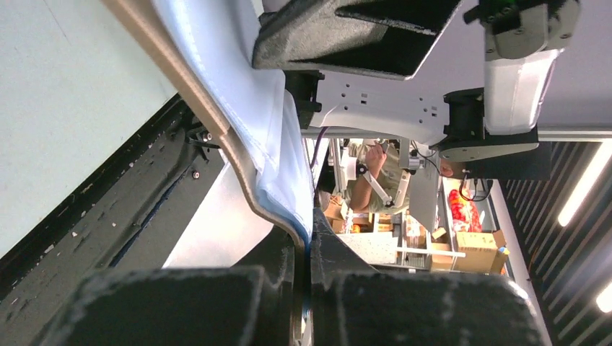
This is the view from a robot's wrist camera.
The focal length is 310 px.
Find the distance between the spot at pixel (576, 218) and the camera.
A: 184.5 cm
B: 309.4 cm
B: 309.4 cm
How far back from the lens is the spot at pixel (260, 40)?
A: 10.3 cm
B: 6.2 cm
A: 10.3 cm
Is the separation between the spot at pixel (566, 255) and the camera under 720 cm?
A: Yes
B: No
A: Yes
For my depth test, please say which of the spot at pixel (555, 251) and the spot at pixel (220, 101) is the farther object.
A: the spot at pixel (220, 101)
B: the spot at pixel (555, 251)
B: the spot at pixel (555, 251)
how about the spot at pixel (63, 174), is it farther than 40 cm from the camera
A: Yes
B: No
B: No
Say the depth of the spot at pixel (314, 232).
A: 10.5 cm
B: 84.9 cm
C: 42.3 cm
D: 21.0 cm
A: 10.5 cm
